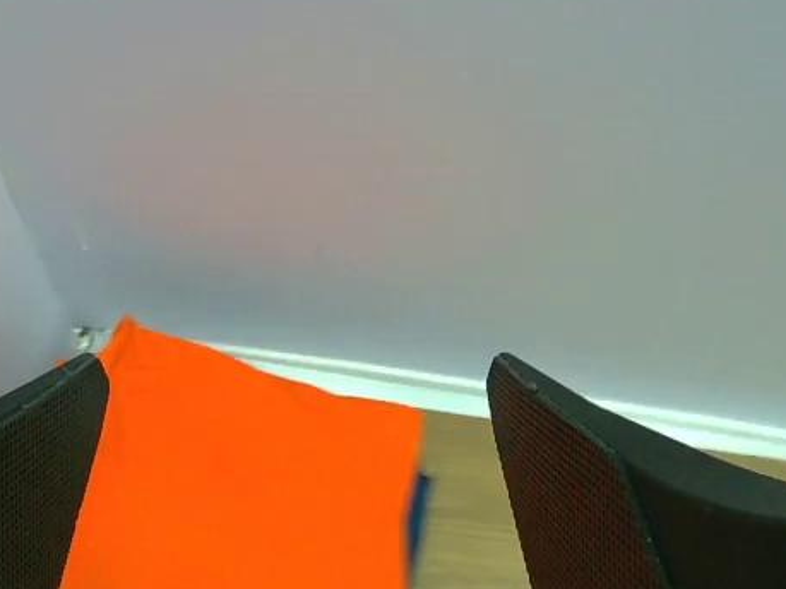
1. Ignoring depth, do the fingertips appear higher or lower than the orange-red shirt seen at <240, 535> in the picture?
higher
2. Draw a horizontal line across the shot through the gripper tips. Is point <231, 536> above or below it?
below
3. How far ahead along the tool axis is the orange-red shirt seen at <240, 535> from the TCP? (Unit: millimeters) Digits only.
55
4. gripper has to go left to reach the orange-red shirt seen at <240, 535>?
yes
